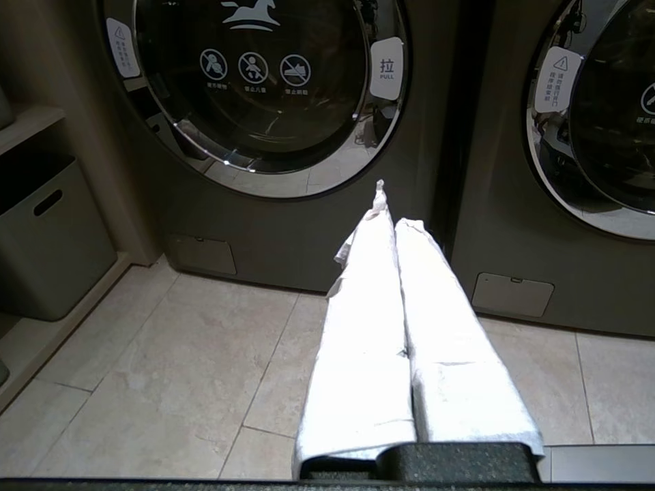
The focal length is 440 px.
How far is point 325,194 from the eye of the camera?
0.924 m

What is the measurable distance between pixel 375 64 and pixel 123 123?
1.769ft

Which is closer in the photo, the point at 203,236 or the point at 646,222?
the point at 646,222

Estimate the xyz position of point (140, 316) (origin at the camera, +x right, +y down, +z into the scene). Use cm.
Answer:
(-46.0, 17.5, 111.4)

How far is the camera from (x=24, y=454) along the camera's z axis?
0.865 m

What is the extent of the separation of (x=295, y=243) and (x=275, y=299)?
0.186 meters

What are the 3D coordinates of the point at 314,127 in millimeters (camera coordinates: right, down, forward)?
(-24, -222, 843)

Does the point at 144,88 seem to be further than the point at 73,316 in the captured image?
No

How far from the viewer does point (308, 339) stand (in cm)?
104.0

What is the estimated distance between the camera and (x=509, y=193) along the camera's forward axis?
82.3 centimetres

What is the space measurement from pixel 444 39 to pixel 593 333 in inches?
29.47

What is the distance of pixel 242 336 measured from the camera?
41.56 inches

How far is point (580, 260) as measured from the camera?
0.873m

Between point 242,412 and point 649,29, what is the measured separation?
37.51 inches

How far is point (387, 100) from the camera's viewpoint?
77.4cm

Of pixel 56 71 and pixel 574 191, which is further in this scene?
pixel 56 71

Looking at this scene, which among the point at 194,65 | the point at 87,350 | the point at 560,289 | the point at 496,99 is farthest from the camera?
the point at 87,350

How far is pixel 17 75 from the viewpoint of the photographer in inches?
36.15

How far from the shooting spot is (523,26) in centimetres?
65.0

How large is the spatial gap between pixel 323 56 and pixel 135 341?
762 millimetres

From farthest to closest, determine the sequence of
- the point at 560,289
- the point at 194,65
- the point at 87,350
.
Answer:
the point at 87,350 → the point at 560,289 → the point at 194,65

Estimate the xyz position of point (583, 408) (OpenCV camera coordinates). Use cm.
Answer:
(51.8, 33.0, 86.4)

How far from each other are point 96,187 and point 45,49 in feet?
1.005
